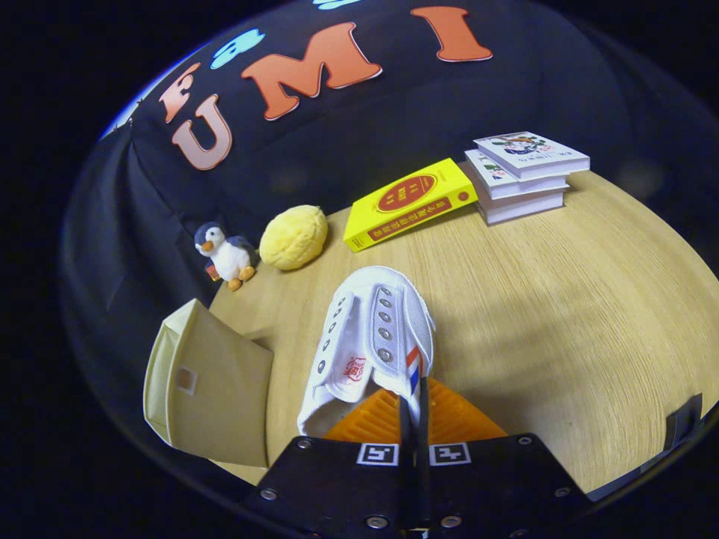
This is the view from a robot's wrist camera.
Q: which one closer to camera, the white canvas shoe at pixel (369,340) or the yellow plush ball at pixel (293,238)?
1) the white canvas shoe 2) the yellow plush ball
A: 1)
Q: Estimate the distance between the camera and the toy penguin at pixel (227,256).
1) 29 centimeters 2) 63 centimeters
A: 2)
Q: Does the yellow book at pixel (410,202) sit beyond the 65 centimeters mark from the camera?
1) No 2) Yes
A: 1)
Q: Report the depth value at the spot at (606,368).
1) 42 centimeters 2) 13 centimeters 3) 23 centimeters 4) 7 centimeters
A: 2)
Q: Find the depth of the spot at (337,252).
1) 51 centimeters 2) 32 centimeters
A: 1)
